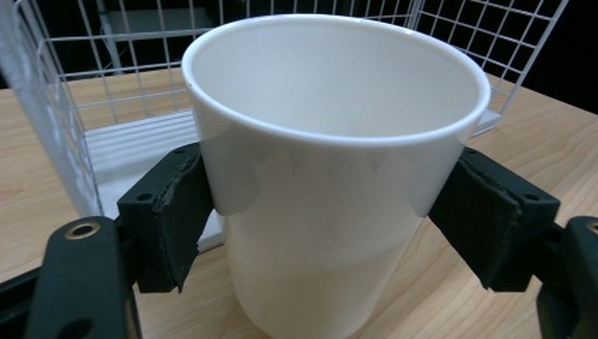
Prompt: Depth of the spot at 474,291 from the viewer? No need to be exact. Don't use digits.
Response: Eighteen centimetres

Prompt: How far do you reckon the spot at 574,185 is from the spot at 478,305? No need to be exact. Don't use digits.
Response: Twenty centimetres

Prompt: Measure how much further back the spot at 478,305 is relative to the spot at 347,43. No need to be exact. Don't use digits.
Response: Six centimetres

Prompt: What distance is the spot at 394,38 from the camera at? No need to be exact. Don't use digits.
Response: Ten centimetres

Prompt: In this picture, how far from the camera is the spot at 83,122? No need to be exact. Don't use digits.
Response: Twenty-eight centimetres

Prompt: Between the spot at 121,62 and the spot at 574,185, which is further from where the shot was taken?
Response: The spot at 121,62

